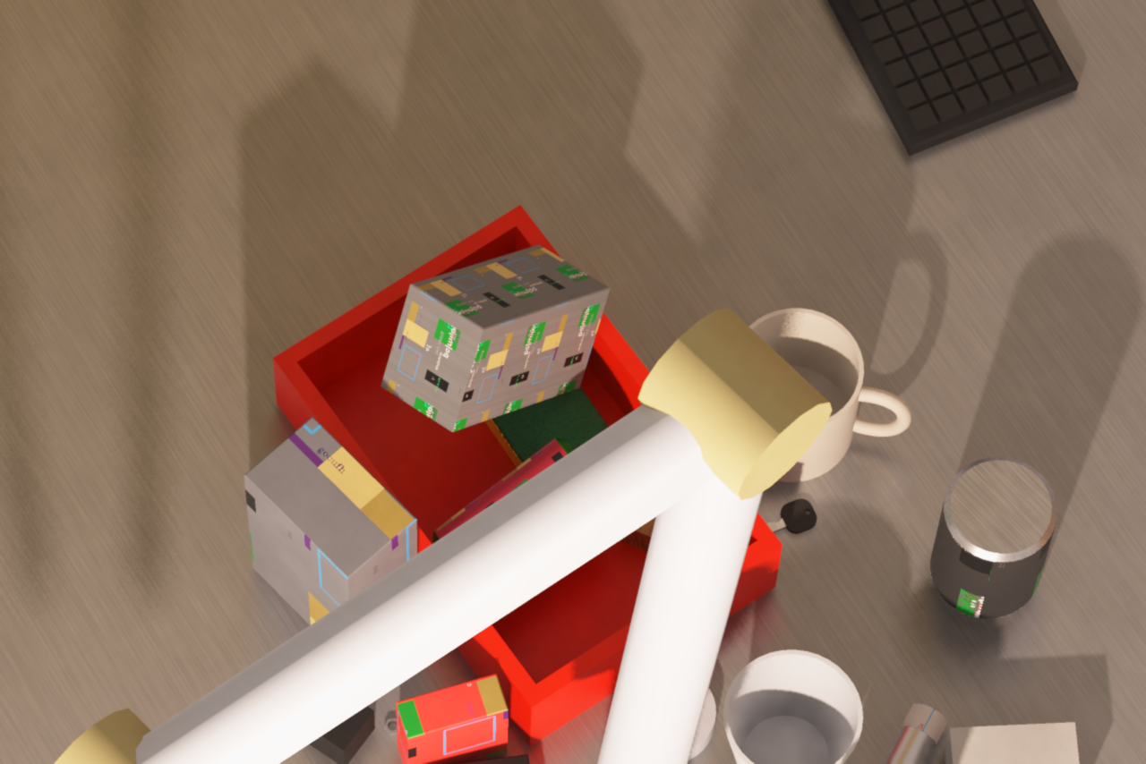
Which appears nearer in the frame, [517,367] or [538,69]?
[517,367]

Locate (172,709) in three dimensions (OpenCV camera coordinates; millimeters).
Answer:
(-264, 216, 3283)

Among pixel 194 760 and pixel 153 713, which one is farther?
pixel 153 713

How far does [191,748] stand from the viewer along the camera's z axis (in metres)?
2.622

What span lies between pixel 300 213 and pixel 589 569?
33.0cm

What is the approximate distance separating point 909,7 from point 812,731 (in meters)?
0.541

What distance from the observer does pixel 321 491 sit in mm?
3174

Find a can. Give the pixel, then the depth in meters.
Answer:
[993, 538], 3.226 meters

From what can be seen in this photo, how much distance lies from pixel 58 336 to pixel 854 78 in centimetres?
58.4

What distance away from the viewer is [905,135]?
345.2 centimetres

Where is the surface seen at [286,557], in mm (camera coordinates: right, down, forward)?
(-186, 114, 3237)

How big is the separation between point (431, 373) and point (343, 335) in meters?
0.111

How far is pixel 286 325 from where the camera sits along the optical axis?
3.398m

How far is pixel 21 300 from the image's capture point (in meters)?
3.401

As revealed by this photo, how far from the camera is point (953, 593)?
3.300 metres

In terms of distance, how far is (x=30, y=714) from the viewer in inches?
129.11

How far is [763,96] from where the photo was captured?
3.477 m

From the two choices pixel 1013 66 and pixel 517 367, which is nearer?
pixel 517 367
